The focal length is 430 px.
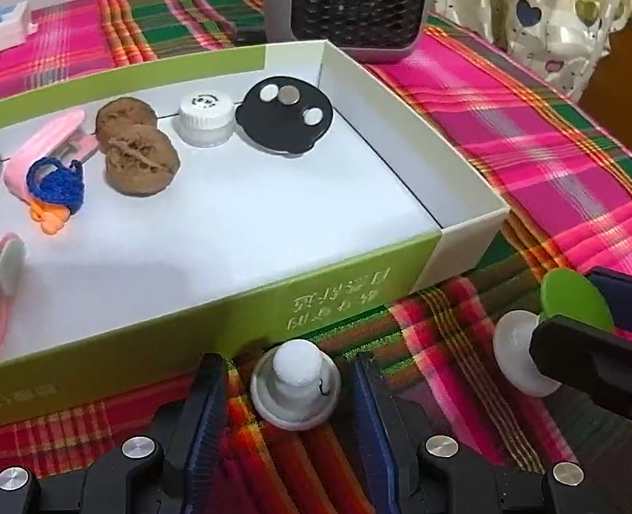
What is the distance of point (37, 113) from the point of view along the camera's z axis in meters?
0.166

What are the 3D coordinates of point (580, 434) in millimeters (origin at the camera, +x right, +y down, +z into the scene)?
(99, 65, 127)

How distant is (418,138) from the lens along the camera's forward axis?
0.178 metres

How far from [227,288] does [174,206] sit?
0.153 ft

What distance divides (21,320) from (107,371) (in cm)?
5.3

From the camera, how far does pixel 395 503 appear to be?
6.8 cm

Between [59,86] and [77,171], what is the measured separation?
50 mm

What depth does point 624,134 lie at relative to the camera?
74.7 centimetres

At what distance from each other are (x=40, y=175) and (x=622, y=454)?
25.5 cm

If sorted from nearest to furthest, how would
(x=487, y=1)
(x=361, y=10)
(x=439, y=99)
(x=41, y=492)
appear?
(x=41, y=492)
(x=361, y=10)
(x=439, y=99)
(x=487, y=1)

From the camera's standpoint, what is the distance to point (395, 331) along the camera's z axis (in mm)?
144

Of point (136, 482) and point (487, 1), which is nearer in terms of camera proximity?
point (136, 482)

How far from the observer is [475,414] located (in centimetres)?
12.9

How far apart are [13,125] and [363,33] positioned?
8.51 inches

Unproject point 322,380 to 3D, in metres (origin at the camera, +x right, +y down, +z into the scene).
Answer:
(0.002, 0.033, 0.113)

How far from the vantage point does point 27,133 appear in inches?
6.63

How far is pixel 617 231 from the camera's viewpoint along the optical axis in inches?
8.09

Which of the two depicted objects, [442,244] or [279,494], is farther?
[442,244]

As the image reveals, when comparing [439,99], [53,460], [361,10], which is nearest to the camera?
[53,460]

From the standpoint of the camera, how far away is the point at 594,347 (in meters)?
0.092

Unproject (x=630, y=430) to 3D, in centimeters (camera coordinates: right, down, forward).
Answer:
(12.8, 6.9, 12.8)

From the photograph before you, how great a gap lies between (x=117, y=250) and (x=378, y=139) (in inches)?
5.19

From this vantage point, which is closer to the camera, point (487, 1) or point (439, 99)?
point (439, 99)
